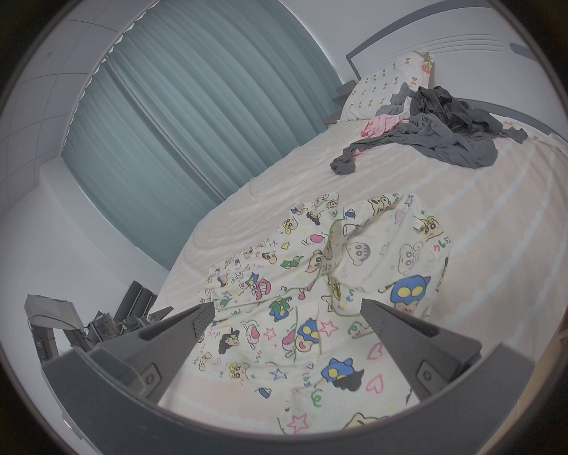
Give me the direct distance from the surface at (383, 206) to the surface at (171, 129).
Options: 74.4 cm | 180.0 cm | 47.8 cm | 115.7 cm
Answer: 180.0 cm
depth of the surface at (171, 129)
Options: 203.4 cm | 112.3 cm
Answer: 112.3 cm
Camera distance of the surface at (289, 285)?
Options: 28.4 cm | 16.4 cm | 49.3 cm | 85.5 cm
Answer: 28.4 cm
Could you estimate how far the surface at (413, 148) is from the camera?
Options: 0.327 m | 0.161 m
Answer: 0.327 m
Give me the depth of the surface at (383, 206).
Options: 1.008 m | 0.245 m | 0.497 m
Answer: 0.245 m
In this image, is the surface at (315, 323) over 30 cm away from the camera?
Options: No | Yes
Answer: No
